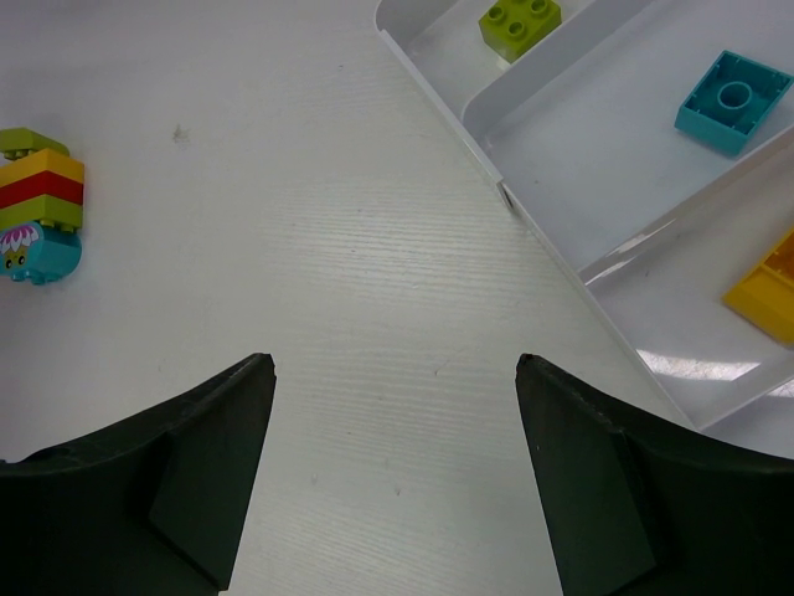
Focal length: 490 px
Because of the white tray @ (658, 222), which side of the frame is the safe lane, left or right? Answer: left
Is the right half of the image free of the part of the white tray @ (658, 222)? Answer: no
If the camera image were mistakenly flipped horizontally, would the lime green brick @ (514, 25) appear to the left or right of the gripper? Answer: left
